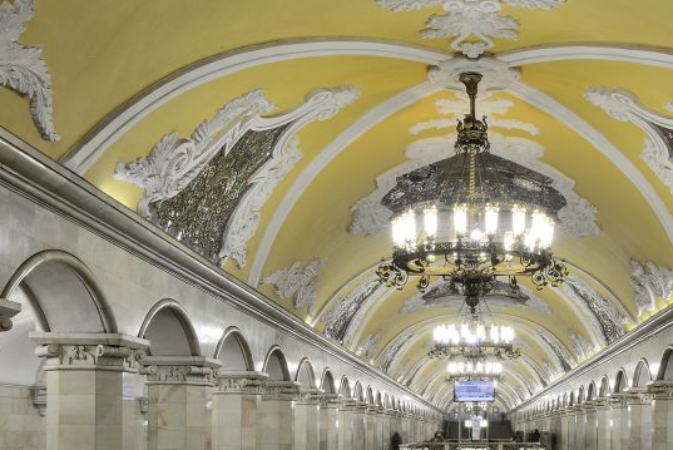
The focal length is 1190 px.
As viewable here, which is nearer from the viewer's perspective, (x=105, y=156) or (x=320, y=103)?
(x=105, y=156)

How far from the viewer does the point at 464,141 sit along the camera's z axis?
50.1 ft

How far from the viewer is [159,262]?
1557 cm

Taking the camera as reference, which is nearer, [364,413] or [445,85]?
[445,85]

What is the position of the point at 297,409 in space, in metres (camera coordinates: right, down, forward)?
(-0.84, 4.12, 27.24)

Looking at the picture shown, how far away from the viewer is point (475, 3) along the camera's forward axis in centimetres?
1305

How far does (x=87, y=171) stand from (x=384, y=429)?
1429 inches

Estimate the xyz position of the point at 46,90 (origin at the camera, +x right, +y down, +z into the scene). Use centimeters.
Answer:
(-256, -120, 1097)

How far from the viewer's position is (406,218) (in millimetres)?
16085

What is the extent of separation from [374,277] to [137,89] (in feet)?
57.9

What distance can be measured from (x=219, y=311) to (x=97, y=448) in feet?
17.4

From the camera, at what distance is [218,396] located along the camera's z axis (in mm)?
21288

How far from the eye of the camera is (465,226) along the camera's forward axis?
51.3ft

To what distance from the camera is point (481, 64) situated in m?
15.2

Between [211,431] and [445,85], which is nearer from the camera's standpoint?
[445,85]

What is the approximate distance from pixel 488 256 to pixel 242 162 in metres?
3.65

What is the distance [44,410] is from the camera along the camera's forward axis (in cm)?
2373

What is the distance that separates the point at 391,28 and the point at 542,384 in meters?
43.4

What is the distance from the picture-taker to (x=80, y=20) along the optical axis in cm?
1057

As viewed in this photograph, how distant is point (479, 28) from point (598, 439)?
21.9 meters

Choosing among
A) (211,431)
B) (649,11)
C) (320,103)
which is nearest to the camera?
(649,11)

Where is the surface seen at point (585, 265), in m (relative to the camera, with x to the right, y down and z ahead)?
(5.69, 0.93, 26.90)

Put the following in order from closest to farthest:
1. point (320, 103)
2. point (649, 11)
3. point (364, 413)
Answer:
point (649, 11) < point (320, 103) < point (364, 413)
